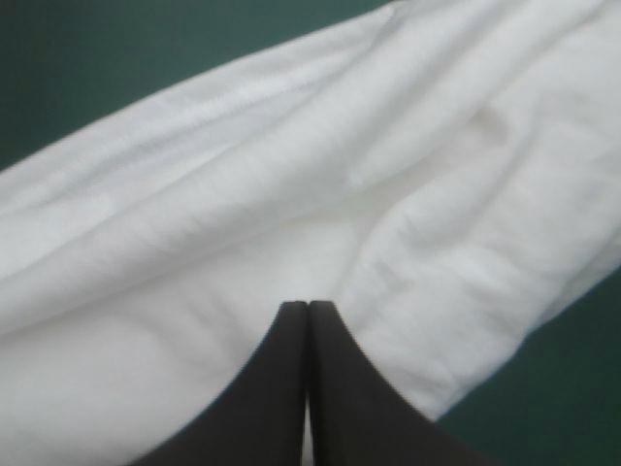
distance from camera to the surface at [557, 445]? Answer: about 182 mm
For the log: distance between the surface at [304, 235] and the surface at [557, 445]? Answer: about 123 mm
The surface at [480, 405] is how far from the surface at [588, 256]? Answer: about 72 mm
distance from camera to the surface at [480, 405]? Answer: about 182 mm
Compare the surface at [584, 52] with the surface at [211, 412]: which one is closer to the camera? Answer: the surface at [211, 412]
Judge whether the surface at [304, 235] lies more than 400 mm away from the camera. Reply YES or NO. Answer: NO
